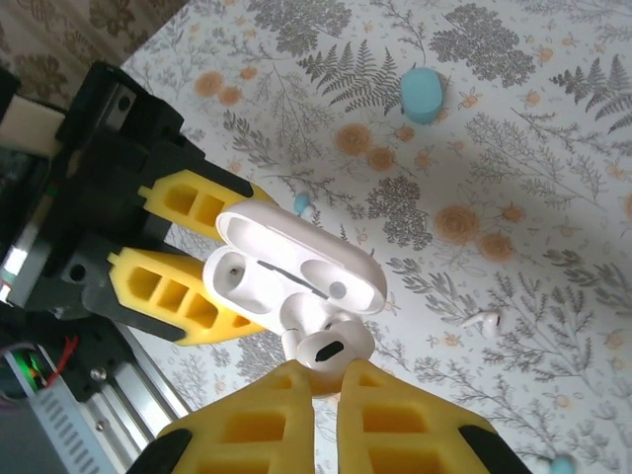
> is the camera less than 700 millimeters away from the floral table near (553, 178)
yes
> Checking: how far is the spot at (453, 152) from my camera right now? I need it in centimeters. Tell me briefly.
The spot at (453, 152) sits 40.3 centimeters from the camera.
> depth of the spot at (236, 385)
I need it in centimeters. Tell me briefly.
The depth of the spot at (236, 385) is 37.4 centimeters.
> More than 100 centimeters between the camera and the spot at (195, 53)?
no
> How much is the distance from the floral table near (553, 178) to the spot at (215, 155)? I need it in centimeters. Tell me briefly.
The floral table near (553, 178) and the spot at (215, 155) sit about 36.8 centimeters from each other.
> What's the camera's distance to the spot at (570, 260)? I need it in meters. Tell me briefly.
Seen from the camera, the spot at (570, 260) lies at a depth of 0.347 meters.
